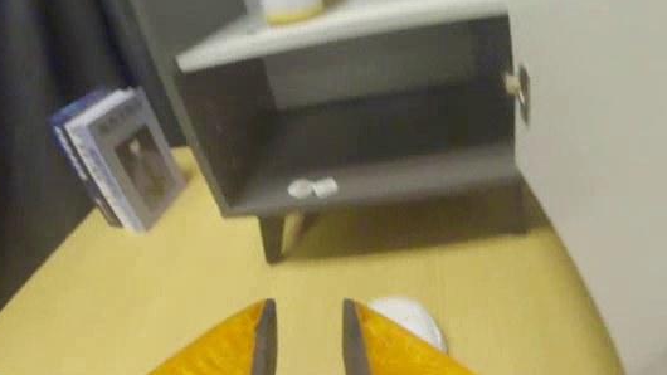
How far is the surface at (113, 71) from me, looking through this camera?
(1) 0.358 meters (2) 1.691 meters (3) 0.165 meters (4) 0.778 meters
(1) 0.358 meters
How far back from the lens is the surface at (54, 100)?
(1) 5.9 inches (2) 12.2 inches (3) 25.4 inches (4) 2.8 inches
(2) 12.2 inches
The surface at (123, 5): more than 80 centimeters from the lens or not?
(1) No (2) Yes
(1) No
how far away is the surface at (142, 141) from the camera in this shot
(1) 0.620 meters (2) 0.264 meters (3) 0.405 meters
(2) 0.264 meters
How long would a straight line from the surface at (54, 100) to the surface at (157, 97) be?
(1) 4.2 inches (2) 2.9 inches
(1) 4.2 inches
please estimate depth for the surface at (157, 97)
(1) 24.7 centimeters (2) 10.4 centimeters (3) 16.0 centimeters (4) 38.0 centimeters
(4) 38.0 centimeters
